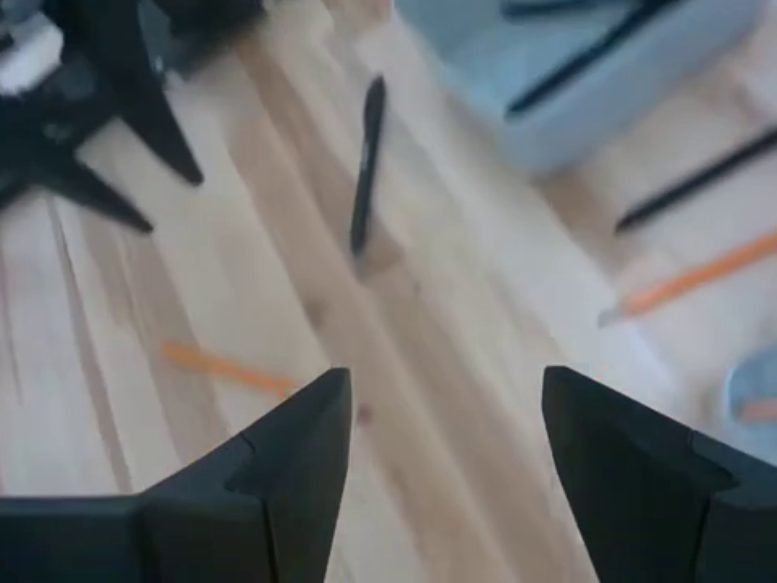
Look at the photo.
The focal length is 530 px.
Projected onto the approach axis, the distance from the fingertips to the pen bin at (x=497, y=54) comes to 0.31 m.
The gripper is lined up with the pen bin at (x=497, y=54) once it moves 0.06 m to the right and 0.08 m up.
